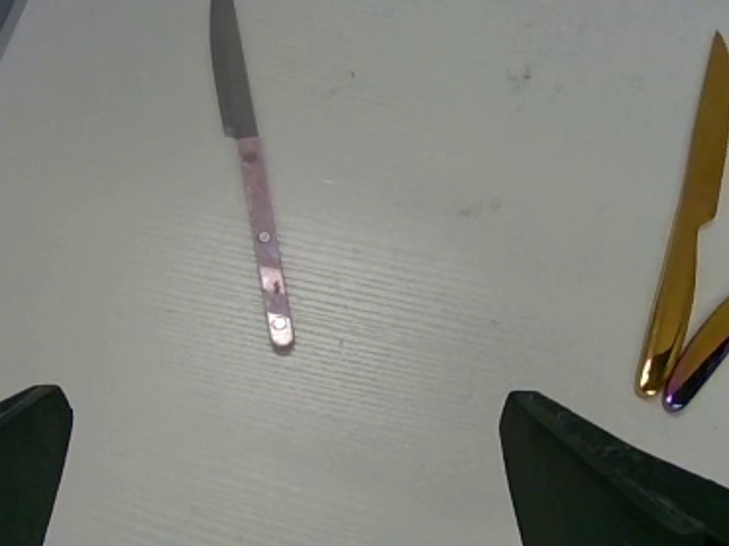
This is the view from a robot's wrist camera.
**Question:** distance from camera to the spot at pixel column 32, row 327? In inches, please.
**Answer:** The depth of the spot at pixel column 32, row 327 is 14.3 inches.

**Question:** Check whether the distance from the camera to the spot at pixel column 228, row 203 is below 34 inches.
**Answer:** yes

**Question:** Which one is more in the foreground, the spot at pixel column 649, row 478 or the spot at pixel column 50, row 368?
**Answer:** Comparing how far the spot at pixel column 649, row 478 and the spot at pixel column 50, row 368 are from the camera, the nearer is the spot at pixel column 649, row 478.

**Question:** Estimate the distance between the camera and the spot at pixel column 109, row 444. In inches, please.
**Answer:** Looking through the camera, the spot at pixel column 109, row 444 is about 13.6 inches away.

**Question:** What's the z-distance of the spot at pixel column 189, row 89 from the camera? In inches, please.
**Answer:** Along the camera's viewing axis, the spot at pixel column 189, row 89 is 16.5 inches out.

